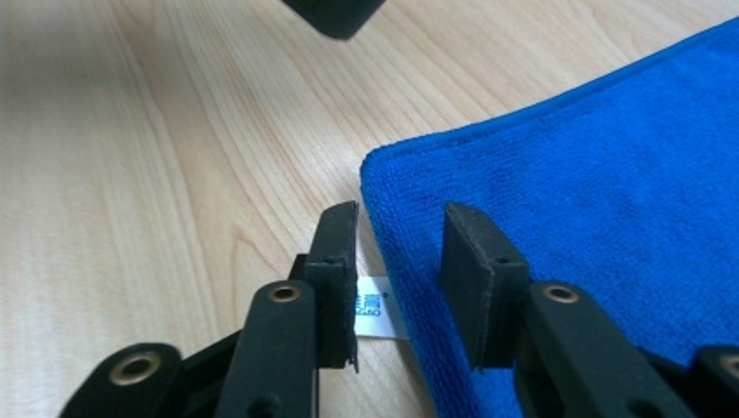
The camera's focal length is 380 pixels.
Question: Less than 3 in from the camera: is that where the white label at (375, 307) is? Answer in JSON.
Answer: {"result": false}

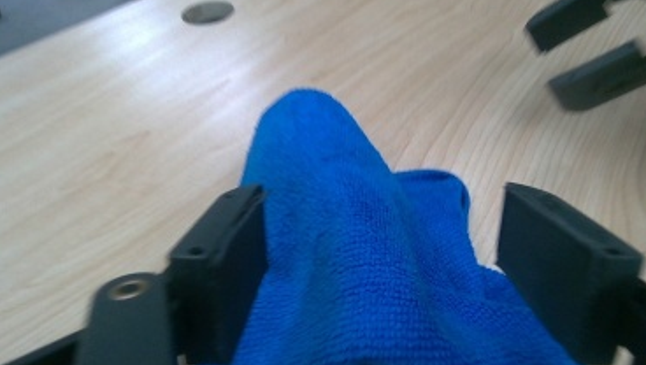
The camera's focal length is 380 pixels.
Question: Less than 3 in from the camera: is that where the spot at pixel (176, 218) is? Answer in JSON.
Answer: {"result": false}

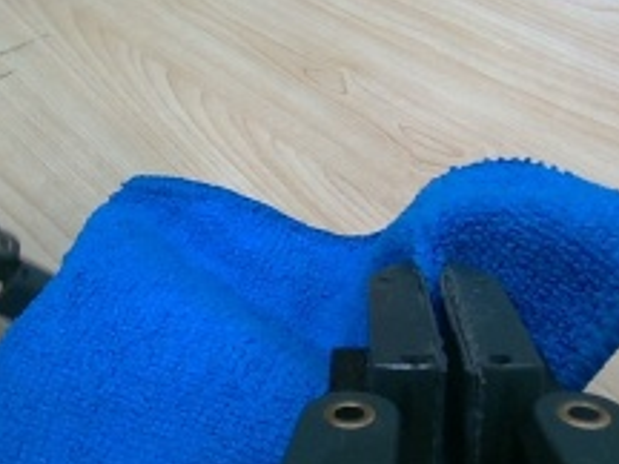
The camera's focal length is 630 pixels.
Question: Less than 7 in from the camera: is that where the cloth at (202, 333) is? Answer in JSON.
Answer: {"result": true}

